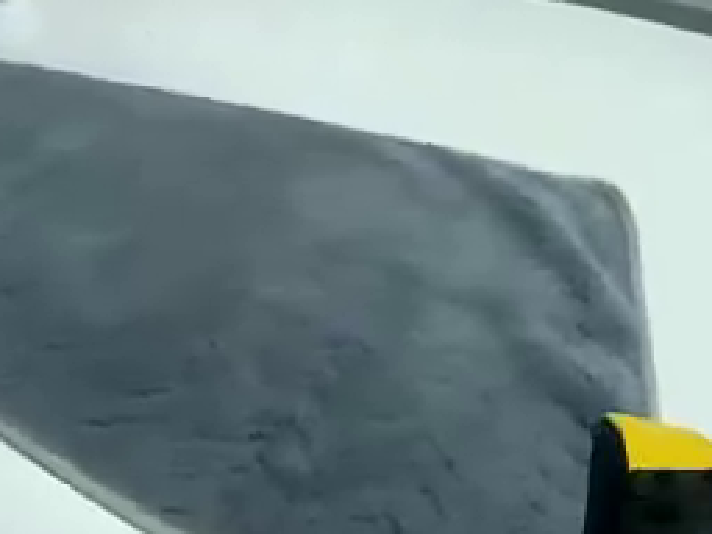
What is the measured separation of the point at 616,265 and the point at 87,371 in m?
0.283

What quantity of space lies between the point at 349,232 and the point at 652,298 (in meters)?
0.183

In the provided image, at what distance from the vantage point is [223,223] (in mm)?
334

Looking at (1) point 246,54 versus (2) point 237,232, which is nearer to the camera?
(2) point 237,232

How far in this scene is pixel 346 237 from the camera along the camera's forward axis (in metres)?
0.334

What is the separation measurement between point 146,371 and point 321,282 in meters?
0.101

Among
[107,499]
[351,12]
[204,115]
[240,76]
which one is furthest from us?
[351,12]

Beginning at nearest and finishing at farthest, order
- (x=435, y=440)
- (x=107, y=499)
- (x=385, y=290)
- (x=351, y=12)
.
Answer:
(x=107, y=499), (x=435, y=440), (x=385, y=290), (x=351, y=12)

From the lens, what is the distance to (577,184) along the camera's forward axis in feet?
1.295

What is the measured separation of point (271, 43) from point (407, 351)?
0.488 meters

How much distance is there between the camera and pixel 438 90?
21.50 inches

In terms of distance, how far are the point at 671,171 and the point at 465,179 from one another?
8.00 inches

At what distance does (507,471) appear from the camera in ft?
0.709

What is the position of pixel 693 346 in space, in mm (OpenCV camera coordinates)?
(184, 50, 280)

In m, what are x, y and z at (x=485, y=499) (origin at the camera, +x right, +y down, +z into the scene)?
(0.051, 0.087, 0.206)

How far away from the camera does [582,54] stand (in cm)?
70.6

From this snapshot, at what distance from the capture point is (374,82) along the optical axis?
1.813 feet

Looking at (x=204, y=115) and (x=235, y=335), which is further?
(x=204, y=115)

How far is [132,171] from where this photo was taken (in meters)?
0.373

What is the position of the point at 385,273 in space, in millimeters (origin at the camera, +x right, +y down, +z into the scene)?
(15, 4, 311)

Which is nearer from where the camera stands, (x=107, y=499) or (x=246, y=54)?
(x=107, y=499)

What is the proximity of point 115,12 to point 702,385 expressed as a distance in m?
0.836

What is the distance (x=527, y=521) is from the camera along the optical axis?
19.8cm
